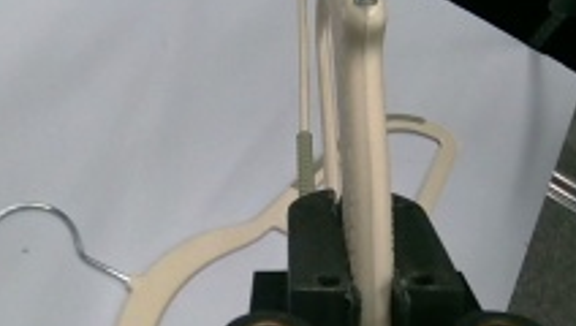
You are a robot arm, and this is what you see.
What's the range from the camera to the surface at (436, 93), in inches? around 17.5 inches
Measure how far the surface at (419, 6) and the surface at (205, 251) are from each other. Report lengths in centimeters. around 30.0 centimeters
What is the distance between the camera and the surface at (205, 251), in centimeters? around 32.2 centimeters
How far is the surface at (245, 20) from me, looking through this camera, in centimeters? around 44.1 centimeters
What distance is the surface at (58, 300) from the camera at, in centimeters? around 28.7 centimeters
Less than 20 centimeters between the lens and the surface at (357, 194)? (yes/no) yes
